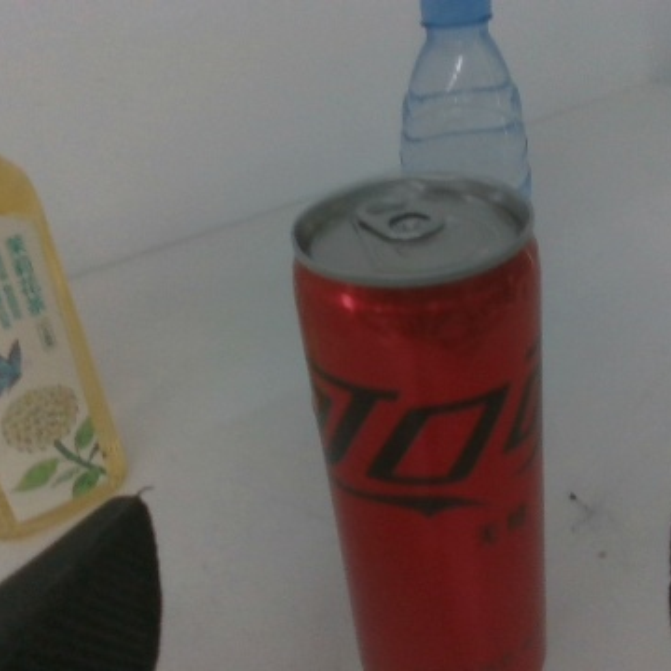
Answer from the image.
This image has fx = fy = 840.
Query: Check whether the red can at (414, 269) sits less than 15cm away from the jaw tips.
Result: Yes.
